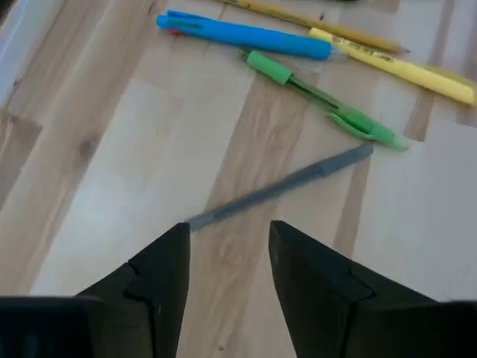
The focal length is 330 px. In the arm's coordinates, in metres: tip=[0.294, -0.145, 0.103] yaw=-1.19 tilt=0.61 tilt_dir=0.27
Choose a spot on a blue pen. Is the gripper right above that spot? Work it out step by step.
Blue pen: at (183, 23)
Going straight down, the gripper lands at: (205, 252)
Offset right in the image ≈ -0.017 m
Offset up in the image ≈ 0.168 m
Image right, in the arm's axes = (cos(yaw), sin(yaw)) = (cos(-1.19), sin(-1.19)) = (0.372, -0.928)
Image up, in the arm's axes = (-sin(yaw), cos(yaw)) = (0.928, 0.372)
Move = offset right · image right + offset up · image up = -0.017 · (0.372, -0.928) + 0.168 · (0.928, 0.372) = (0.150, 0.078) m
Target = tip + move = (0.294, -0.145) + (0.150, 0.078) = (0.444, -0.067) m
Distance to move = √(0.150² + 0.078²) = 0.169 m
Lined up (within 0.02 m)? 0.169 ≥ 0.02, so no
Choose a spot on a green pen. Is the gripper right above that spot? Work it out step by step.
Green pen: at (354, 121)
Going straight down, the gripper lands at: (205, 252)
Offset right in the image ≈ 0.106 m
Offset up in the image ≈ 0.091 m
Image right, in the arm's axes = (cos(yaw), sin(yaw)) = (cos(-1.19), sin(-1.19)) = (0.372, -0.928)
Image up, in the arm's axes = (-sin(yaw), cos(yaw)) = (0.928, 0.372)
Move = offset right · image right + offset up · image up = 0.106 · (0.372, -0.928) + 0.091 · (0.928, 0.372) = (0.124, -0.065) m
Target = tip + move = (0.294, -0.145) + (0.124, -0.065) = (0.418, -0.210) m
Distance to move = √(0.124² + (-0.065)²) = 0.140 m
Lined up (within 0.02 m)? 0.140 ≥ 0.02, so no
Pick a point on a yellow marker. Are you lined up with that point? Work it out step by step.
Yellow marker: at (441, 81)
Going straight down, the gripper lands at: (205, 252)
Offset right in the image ≈ 0.175 m
Offset up in the image ≈ 0.123 m
Image right, in the arm's axes = (cos(yaw), sin(yaw)) = (cos(-1.19), sin(-1.19)) = (0.372, -0.928)
Image up, in the arm's axes = (-sin(yaw), cos(yaw)) = (0.928, 0.372)
Move = offset right · image right + offset up · image up = 0.175 · (0.372, -0.928) + 0.123 · (0.928, 0.372) = (0.179, -0.117) m
Target = tip + move = (0.294, -0.145) + (0.179, -0.117) = (0.473, -0.262) m
Distance to move = √(0.179² + (-0.117)²) = 0.214 m
Lined up (within 0.02 m)? 0.214 ≥ 0.02, so no
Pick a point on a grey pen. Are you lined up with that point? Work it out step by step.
Grey pen: at (321, 169)
Going straight down, the gripper lands at: (205, 252)
Offset right in the image ≈ 0.082 m
Offset up in the image ≈ 0.057 m
Image right, in the arm's axes = (cos(yaw), sin(yaw)) = (cos(-1.19), sin(-1.19)) = (0.372, -0.928)
Image up, in the arm's axes = (-sin(yaw), cos(yaw)) = (0.928, 0.372)
Move = offset right · image right + offset up · image up = 0.082 · (0.372, -0.928) + 0.057 · (0.928, 0.372) = (0.083, -0.055) m
Target = tip + move = (0.294, -0.145) + (0.083, -0.055) = (0.377, -0.200) m
Distance to move = √(0.083² + (-0.055)²) = 0.100 m
Lined up (within 0.02 m)? 0.100 ≥ 0.02, so no
